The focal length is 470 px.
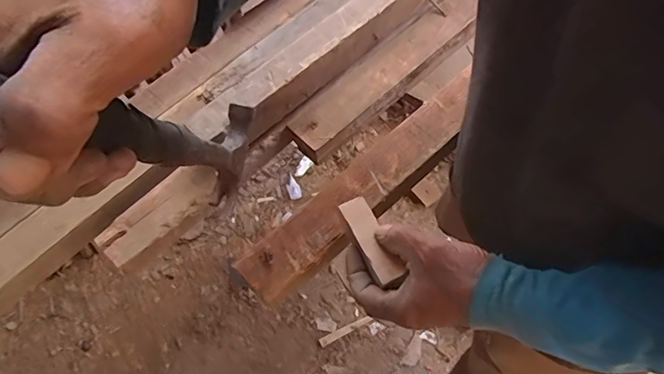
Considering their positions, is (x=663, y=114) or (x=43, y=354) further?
(x=43, y=354)

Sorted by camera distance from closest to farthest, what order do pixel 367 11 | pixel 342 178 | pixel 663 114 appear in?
pixel 663 114 → pixel 342 178 → pixel 367 11

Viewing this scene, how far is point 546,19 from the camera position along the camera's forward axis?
1.062 feet

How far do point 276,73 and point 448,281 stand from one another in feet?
0.99

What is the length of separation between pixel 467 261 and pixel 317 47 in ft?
1.02

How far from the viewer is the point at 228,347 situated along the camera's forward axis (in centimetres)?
120.1

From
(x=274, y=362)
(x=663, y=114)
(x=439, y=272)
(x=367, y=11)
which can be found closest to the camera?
(x=663, y=114)

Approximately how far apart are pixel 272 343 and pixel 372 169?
0.86m

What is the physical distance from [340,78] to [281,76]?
4.02 inches

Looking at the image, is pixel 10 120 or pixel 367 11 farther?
pixel 367 11

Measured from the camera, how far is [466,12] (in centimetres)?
64.8

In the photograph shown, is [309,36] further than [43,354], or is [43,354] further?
[43,354]

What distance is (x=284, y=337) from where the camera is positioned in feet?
4.08

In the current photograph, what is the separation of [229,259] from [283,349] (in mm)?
294

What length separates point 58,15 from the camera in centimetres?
14.6

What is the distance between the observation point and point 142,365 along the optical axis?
3.865ft

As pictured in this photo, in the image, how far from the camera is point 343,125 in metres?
0.57

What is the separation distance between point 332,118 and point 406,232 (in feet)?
0.77

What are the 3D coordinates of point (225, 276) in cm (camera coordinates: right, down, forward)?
(-29.4, 24.8, 129.9)

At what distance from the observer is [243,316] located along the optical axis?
4.090ft

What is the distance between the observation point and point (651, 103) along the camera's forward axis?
0.30 m

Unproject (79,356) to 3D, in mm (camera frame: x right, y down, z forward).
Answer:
(-639, 429, 1187)

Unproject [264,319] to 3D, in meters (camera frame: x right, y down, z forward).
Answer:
(-0.181, 0.355, 1.254)
